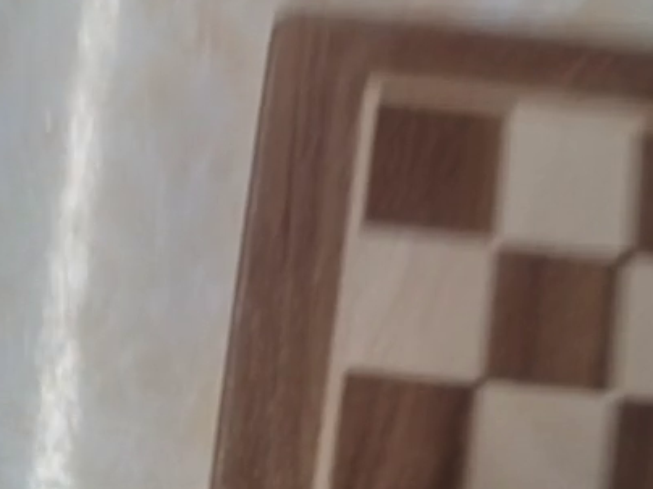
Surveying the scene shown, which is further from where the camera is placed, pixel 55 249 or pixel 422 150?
pixel 55 249

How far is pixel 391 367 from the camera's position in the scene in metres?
0.179

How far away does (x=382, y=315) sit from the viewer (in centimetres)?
18.1

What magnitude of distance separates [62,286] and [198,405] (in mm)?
47

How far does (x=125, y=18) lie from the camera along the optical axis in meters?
0.218

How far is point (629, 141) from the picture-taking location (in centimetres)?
18.2

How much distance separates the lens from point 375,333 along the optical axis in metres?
0.180

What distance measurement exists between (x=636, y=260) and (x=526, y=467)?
0.170 feet

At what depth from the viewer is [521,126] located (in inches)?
7.22

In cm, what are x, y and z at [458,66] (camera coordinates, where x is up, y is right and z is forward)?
(4.1, 3.0, 18.6)

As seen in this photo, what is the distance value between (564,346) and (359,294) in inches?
1.84

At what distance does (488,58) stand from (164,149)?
8.7 cm

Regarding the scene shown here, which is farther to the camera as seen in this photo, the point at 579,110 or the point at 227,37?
the point at 227,37

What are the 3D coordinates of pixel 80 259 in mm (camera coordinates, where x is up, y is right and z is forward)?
(-4, -64, 211)

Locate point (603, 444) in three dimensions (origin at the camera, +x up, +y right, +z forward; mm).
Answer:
(-44, 61, 174)

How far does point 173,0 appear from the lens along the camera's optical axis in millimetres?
218

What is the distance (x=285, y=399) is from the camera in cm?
18.0

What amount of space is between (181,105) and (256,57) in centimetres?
2.4

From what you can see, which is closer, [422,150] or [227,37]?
[422,150]

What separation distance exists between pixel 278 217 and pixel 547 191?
61 mm

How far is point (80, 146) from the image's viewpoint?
8.44 inches
